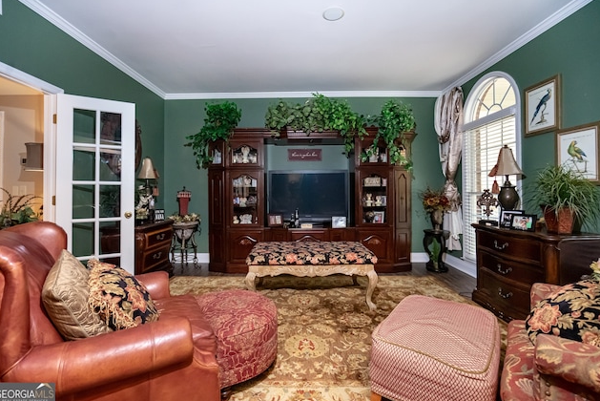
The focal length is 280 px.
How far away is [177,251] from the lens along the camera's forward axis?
4.56 m

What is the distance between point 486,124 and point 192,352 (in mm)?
4139

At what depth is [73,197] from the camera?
273 cm

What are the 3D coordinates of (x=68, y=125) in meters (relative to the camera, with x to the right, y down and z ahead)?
(-2.24, -0.73, 2.65)

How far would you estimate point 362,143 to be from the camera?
13.4 ft

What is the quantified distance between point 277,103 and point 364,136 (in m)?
1.54

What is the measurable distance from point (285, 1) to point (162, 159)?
321 centimetres

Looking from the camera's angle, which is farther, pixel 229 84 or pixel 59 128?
pixel 229 84

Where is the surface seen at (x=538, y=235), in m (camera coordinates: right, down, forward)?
(1.89, 0.28, 2.19)

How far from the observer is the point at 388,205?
4077mm

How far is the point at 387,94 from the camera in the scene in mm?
4474

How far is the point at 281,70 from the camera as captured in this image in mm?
3666

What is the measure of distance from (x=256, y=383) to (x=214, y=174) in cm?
305

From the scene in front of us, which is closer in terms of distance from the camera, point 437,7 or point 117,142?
point 437,7

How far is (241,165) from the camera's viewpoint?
4.05 metres

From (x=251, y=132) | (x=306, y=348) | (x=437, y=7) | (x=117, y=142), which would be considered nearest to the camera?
(x=306, y=348)

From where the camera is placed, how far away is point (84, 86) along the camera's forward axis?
2946mm

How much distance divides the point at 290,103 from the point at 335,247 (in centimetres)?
265

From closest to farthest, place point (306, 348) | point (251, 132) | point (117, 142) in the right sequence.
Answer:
point (306, 348), point (117, 142), point (251, 132)

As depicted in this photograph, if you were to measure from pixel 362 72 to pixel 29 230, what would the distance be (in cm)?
376

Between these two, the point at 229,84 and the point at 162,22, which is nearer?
the point at 162,22

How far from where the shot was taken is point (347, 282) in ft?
11.5

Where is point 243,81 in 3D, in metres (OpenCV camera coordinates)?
(-0.83, -1.75, 4.03)
